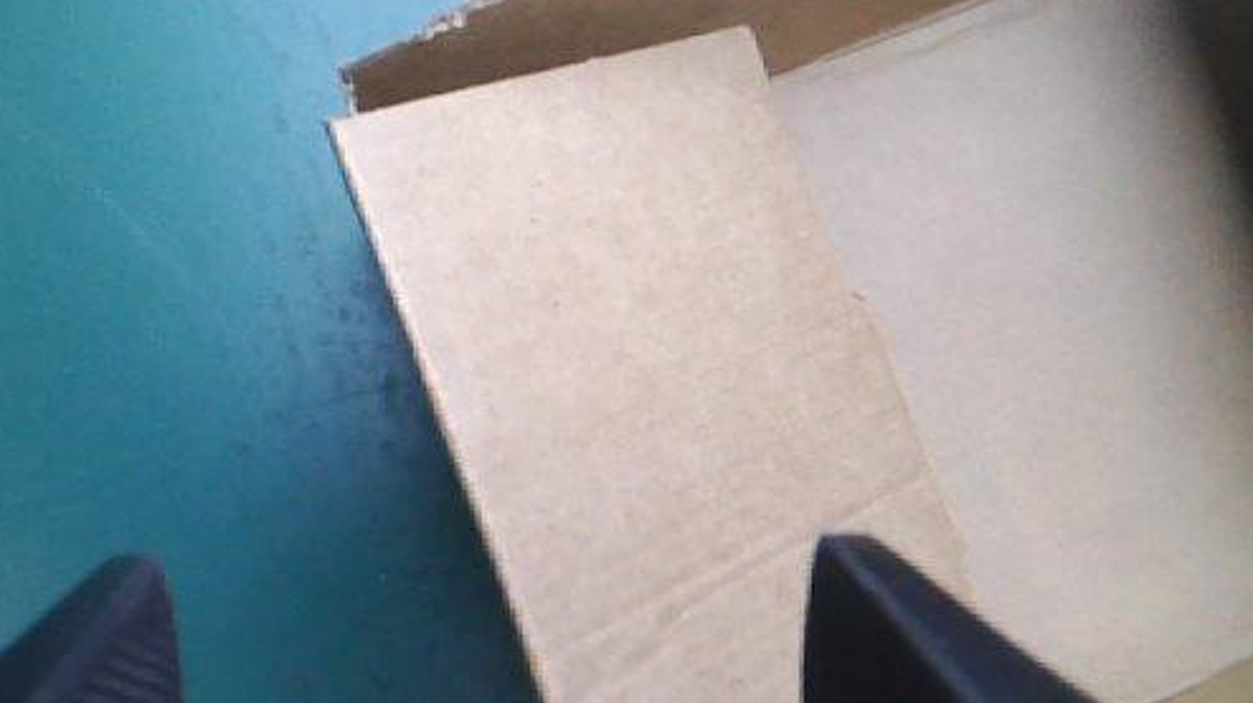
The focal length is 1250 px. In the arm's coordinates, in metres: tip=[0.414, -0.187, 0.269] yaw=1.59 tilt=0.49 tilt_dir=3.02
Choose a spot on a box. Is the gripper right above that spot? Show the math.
Box: pixel (937, 282)
Going straight down, the gripper lands at: (430, 530)
Offset right in the picture ≈ 0.129 m
Offset up in the picture ≈ 0.060 m
Picture right, in the arm's axes = (cos(yaw), sin(yaw)) = (cos(1.59), sin(1.59)) = (-0.019, 1.000)
Picture up, in the arm's axes = (-sin(yaw), cos(yaw)) = (-1.000, -0.019)
Move = offset right × picture right + offset up × picture up = 0.129 × (-0.019, 1.000) + 0.060 × (-1.000, -0.019) = (-0.062, 0.128) m
Target = tip + move = (0.414, -0.187) + (-0.062, 0.128) = (0.352, -0.059) m
Distance to move = √((-0.062)² + 0.128²) = 0.142 m
Lined up (within 0.02 m)? 0.142 ≥ 0.02, so no
